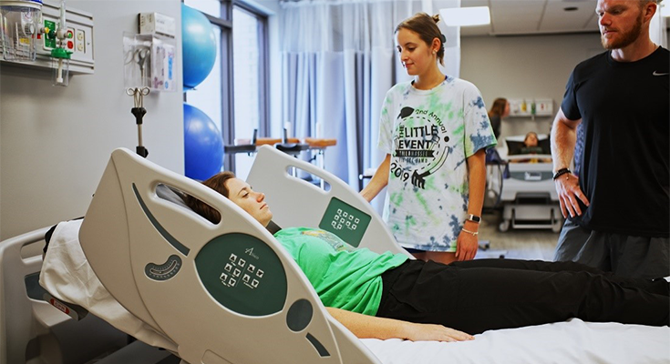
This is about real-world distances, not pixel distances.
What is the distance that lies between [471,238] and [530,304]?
1.95 ft

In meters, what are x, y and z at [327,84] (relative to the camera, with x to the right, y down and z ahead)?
(-0.06, -0.77, 4.78)

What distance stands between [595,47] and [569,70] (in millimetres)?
445

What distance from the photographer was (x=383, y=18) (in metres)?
4.64

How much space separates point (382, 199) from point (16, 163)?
3.04 m

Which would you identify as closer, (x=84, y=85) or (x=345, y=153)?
(x=84, y=85)

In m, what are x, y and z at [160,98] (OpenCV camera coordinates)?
(-0.75, -0.36, 2.64)

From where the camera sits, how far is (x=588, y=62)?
2004 mm

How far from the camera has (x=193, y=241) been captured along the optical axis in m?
1.34

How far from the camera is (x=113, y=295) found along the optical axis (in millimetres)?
1453

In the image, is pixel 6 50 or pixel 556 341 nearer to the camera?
pixel 556 341

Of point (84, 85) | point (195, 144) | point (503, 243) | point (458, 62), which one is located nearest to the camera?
point (84, 85)

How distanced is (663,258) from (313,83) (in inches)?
134

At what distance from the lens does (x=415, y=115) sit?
82.6 inches

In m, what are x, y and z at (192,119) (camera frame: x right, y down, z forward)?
(-0.69, -0.30, 2.95)

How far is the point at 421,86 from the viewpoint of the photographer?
213cm

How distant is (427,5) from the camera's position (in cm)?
432

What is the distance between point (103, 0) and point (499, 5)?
4.64 m

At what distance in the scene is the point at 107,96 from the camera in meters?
2.34

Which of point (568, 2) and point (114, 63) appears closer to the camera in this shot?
point (114, 63)

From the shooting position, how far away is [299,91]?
4926 millimetres

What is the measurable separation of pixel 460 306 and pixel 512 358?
26 cm

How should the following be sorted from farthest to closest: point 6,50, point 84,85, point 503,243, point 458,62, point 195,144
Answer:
1. point 503,243
2. point 458,62
3. point 195,144
4. point 84,85
5. point 6,50
